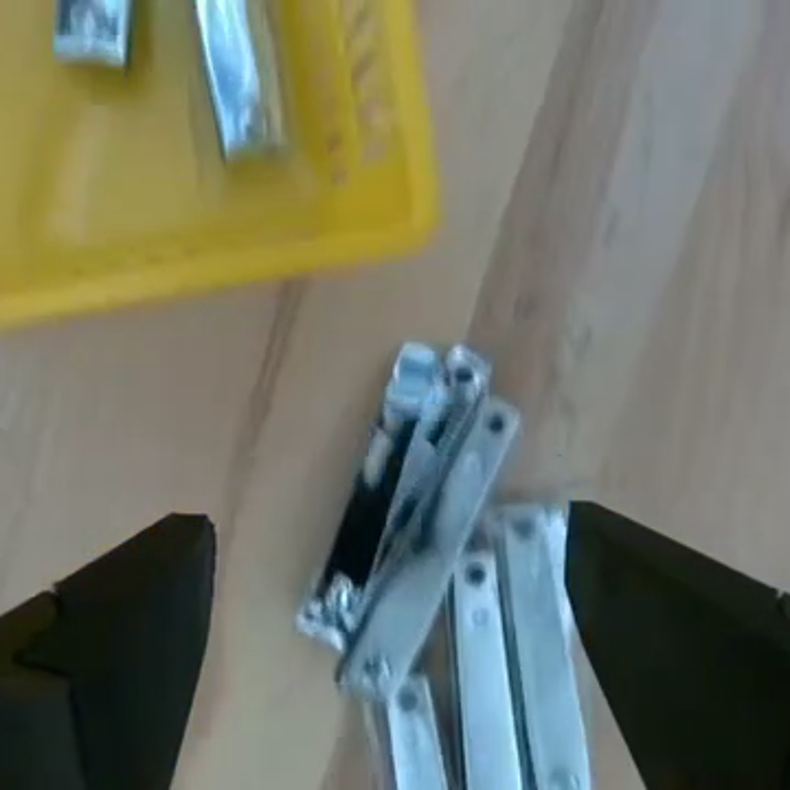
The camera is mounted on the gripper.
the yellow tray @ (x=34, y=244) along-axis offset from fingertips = 6.6 cm.
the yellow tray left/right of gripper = Left.
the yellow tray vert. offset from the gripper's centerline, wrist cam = 3.4 cm up.
